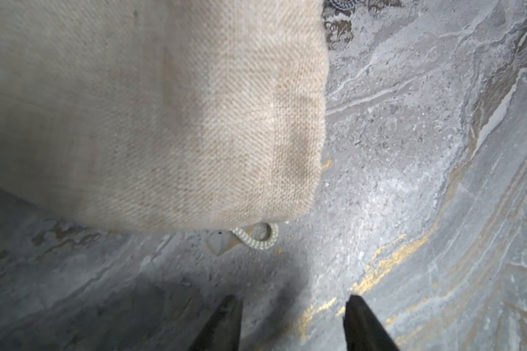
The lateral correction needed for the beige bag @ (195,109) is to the left.
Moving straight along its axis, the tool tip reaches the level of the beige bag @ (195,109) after 0.01 m.
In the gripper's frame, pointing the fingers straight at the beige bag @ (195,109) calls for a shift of 0.03 m to the left and 0.07 m up.
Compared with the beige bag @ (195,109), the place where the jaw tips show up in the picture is lower.
